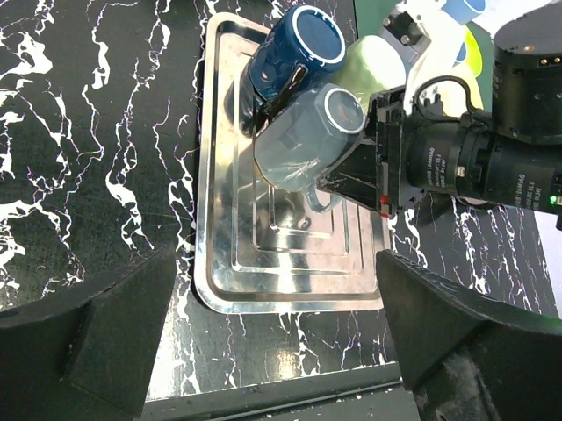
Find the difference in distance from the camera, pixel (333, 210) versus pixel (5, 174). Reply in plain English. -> Depth difference is 16.4 centimetres.
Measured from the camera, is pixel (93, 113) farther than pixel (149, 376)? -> Yes.
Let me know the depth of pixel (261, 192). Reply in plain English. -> 38.1 centimetres.
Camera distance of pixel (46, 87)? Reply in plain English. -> It's about 29.6 centimetres away.
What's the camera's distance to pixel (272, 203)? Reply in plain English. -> Approximately 38.5 centimetres.
